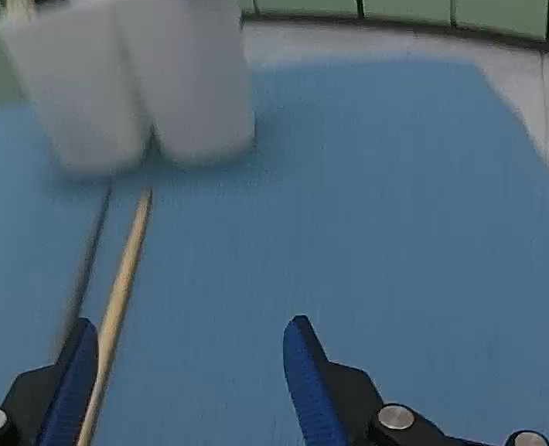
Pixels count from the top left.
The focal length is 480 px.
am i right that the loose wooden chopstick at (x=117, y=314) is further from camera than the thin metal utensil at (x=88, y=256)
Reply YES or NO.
NO.
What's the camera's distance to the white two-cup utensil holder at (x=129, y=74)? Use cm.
27.2 cm.
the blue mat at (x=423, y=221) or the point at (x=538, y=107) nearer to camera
Going with the blue mat at (x=423, y=221).
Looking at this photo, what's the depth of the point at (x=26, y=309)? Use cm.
Its depth is about 22.8 cm.
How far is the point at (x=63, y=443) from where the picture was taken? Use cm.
About 7.7 cm from the camera.
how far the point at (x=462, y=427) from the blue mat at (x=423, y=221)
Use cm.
That's roughly 11.5 cm.
